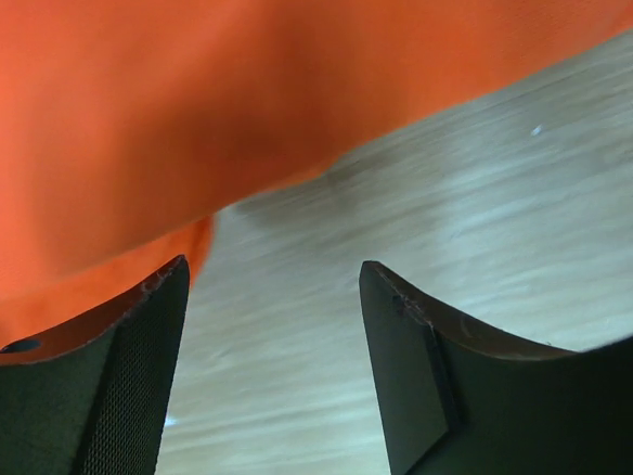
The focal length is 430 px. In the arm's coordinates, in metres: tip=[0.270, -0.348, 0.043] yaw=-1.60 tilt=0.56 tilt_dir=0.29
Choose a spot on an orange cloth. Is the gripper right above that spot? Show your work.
Orange cloth: at (126, 94)
Where the gripper would land: (290, 239)
Error right in the image ≈ -0.061 m
Error up in the image ≈ 0.057 m
Image right, in the arm's axes = (cos(yaw), sin(yaw)) = (cos(-1.60), sin(-1.60)) = (-0.029, -1.000)
Image up, in the arm's axes = (-sin(yaw), cos(yaw)) = (1.000, -0.029)
Move = error right × image right + error up × image up = -0.061 × (-0.029, -1.000) + 0.057 × (1.000, -0.029) = (0.059, 0.059) m
New position = tip + move = (0.270, -0.348) + (0.059, 0.059) = (0.329, -0.289) m
Length of the move = √(0.059² + 0.059²) = 0.083 m
Lined up (within 0.02 m)? 0.083 ≥ 0.02, so no
